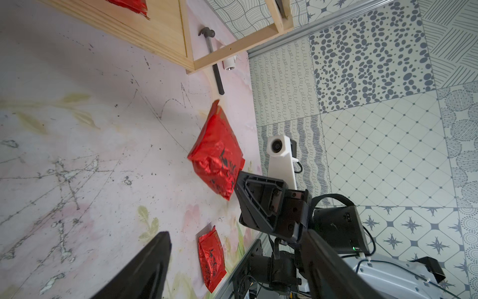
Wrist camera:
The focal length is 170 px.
To point the jaws dead-on at the red tea bag at (211, 253), how much should they move horizontally and vertically in the end effector's frame? Answer in mm. 49 mm left, 249 mm down.
How far must the end effector travel sideways and vertically to aim directly at the red packet at (214, 156)? Answer in mm. 16 mm left, 23 mm up.
remaining gripper advance to the red packet at (214, 156)? Answer in mm. 49 mm.
How far away from the viewer does the red tea bag at (211, 253) sit? Answer in mm. 340 mm.
